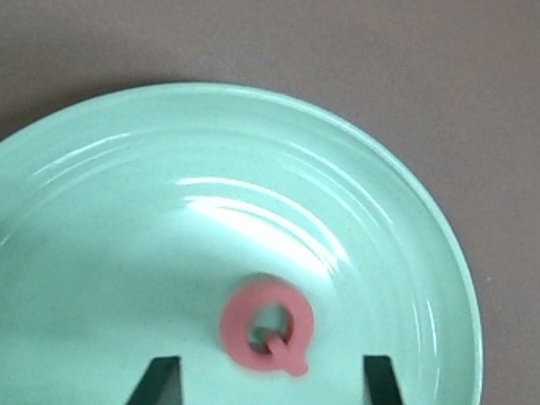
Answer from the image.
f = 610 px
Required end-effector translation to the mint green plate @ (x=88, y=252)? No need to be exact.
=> 0.06 m to the left, 0.03 m up, 0.03 m forward
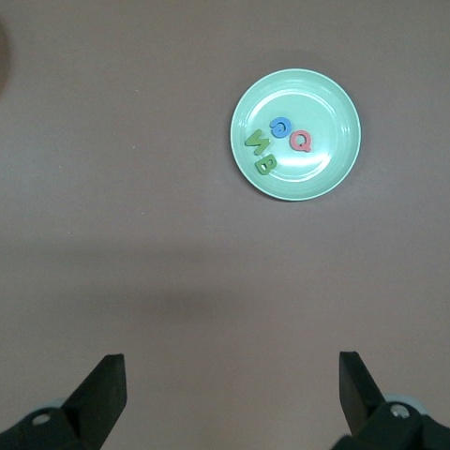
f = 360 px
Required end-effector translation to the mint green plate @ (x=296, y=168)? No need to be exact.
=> 0.08 m to the right, 0.10 m up, 0.42 m forward
